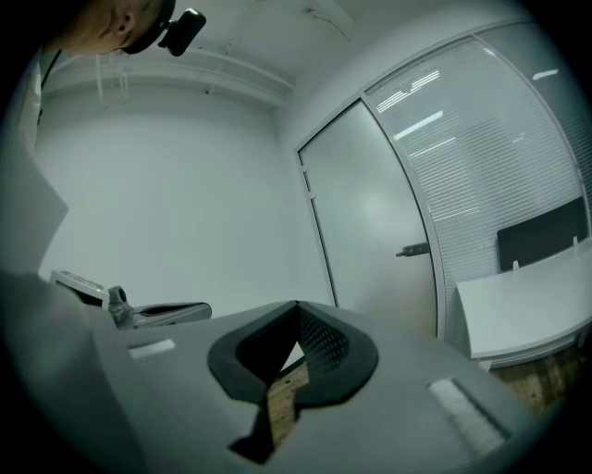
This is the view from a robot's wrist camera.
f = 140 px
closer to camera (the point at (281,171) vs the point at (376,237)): the point at (376,237)
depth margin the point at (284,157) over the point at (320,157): 0.4 m
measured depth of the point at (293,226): 1.5 m
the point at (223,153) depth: 1.2 m
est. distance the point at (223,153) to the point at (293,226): 1.1 m
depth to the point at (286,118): 1.6 m
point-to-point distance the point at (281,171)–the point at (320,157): 0.6 m
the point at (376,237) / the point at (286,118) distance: 1.9 m
